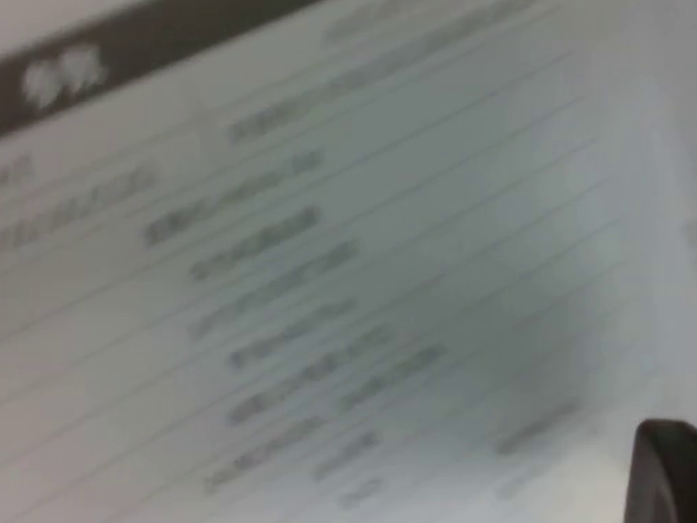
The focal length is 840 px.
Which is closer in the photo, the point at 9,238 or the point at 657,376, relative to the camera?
the point at 9,238

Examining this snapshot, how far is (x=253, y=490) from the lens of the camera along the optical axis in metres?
0.119

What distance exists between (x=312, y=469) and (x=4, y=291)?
0.160ft

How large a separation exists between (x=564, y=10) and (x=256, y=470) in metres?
0.082

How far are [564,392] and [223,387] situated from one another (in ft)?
0.188

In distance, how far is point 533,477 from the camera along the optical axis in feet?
0.451

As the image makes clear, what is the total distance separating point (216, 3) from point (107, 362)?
49 millimetres

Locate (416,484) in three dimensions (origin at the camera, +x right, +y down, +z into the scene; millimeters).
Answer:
(11, 35, 129)

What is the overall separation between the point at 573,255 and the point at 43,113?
0.081 metres

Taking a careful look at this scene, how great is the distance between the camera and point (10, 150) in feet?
0.339

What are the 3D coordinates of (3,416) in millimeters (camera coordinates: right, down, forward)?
(-43, 19, 107)

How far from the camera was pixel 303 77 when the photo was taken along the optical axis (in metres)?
0.115

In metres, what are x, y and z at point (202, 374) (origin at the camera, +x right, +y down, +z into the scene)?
(-0.020, 0.015, 0.115)

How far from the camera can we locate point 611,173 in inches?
5.32

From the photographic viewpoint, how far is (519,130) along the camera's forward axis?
12.8cm

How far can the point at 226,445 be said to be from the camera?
0.117m

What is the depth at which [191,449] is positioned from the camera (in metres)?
0.116

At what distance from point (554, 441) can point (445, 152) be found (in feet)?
0.171

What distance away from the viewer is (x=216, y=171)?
0.112 metres
